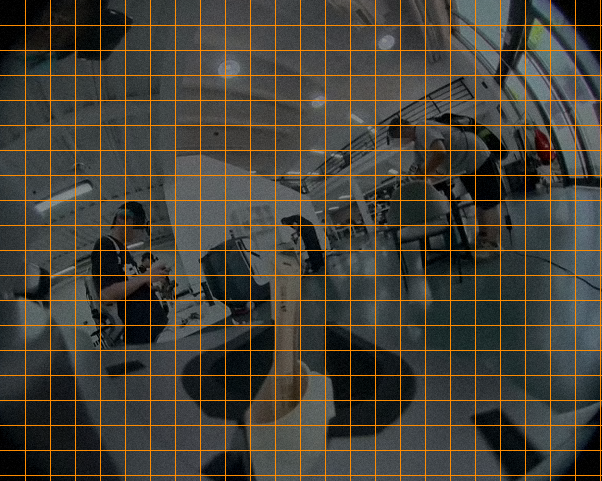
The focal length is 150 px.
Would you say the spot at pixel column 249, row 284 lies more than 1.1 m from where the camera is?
Yes.

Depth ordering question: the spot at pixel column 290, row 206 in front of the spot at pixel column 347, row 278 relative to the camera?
No.

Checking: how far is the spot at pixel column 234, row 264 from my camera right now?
2.08 m.

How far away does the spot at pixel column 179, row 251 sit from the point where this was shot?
2.04 m.

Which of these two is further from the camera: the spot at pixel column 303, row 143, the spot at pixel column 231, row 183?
The spot at pixel column 303, row 143.

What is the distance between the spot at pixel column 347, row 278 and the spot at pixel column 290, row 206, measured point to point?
3.18 m.

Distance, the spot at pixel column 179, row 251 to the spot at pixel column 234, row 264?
0.97 m.

